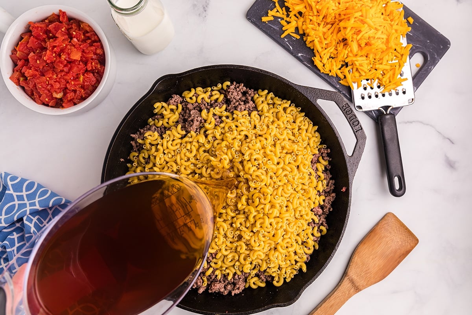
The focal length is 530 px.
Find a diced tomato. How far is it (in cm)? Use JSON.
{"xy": [59, 61], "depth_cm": 62.4}
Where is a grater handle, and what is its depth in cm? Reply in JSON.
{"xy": [392, 154], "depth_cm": 69.5}
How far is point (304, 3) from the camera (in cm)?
68.7
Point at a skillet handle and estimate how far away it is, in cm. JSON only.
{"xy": [349, 117], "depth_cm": 66.6}
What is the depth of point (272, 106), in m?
0.670
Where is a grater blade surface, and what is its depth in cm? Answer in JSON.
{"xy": [385, 97], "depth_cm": 69.8}
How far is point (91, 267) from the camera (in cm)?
51.9
